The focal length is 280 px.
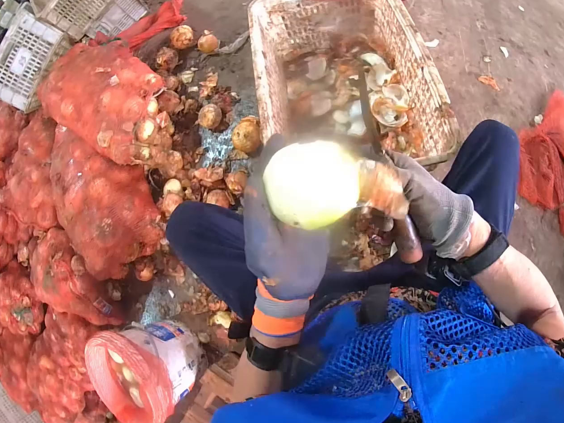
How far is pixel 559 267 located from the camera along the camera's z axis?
0.501m

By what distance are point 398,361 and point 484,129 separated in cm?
35.7

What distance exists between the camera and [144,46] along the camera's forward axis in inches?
39.54

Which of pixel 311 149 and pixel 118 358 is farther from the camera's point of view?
pixel 118 358

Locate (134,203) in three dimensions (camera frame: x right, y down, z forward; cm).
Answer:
(-44.1, -1.9, 73.6)

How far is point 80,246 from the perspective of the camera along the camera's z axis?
2.235 ft

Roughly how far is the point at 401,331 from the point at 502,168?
0.291 metres

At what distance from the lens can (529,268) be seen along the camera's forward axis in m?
0.211

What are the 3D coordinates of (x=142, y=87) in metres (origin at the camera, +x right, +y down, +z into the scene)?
(-0.449, -0.376, 0.720)

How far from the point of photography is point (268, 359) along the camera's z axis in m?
0.282

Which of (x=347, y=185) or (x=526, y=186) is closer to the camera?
(x=347, y=185)

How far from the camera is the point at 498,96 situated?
23.46 inches

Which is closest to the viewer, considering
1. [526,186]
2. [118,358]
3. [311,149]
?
[311,149]

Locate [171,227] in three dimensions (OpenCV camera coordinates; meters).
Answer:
(-0.188, 0.027, 0.443)

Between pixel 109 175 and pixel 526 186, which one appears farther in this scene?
pixel 109 175

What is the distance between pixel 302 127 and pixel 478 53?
653mm

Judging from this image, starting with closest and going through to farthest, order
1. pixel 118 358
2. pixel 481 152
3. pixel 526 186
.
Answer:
pixel 481 152
pixel 526 186
pixel 118 358

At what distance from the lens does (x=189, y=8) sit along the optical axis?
3.007ft

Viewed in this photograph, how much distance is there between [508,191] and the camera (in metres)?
0.300

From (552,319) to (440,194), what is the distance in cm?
20.9

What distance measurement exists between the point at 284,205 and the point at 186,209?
25.9 centimetres

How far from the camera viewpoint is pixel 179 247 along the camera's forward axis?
0.441m

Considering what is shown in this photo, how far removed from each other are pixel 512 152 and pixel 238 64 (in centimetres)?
86.9
